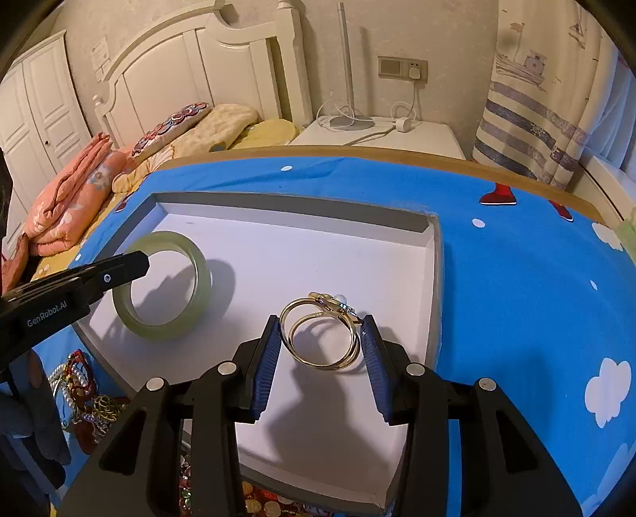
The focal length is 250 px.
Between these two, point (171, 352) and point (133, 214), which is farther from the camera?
point (133, 214)

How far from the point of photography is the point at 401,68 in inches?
24.34

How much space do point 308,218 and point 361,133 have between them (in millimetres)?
626

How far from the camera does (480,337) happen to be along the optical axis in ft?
0.400

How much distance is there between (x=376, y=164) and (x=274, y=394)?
231 mm

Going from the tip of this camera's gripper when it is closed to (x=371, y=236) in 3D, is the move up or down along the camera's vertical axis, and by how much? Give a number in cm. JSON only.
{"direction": "up", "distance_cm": 5.6}

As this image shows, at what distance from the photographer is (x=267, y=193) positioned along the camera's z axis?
186 millimetres

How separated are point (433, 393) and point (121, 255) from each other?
0.605 feet

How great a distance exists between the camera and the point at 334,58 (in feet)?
2.144

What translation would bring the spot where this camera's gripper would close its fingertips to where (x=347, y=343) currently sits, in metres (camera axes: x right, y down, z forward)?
(0.015, 0.009, 0.004)

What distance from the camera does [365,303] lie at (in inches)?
5.81

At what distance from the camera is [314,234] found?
0.189 metres

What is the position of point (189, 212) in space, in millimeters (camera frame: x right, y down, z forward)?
(-137, -54, 229)

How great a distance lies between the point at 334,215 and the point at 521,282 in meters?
0.155

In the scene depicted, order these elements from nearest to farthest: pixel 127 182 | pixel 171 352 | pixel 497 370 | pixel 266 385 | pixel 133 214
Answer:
pixel 266 385
pixel 497 370
pixel 171 352
pixel 133 214
pixel 127 182

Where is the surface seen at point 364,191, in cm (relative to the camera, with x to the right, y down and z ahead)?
(4.2, -6.7, 21.9)

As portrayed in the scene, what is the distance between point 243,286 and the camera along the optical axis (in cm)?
16.6

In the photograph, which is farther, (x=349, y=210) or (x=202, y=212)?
(x=202, y=212)

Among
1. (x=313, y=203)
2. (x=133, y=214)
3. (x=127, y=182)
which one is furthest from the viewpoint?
(x=127, y=182)

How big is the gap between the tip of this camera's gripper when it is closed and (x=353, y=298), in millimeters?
33

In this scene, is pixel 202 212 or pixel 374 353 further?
pixel 202 212

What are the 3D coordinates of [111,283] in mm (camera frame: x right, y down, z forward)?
(-131, 13, 113)

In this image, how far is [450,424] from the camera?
0.310 feet

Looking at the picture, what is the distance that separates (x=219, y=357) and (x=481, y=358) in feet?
0.521

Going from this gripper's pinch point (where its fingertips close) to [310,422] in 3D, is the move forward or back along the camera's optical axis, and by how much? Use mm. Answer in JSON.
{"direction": "back", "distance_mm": 23}

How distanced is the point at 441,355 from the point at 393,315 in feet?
0.127

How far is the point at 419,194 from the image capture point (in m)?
0.210
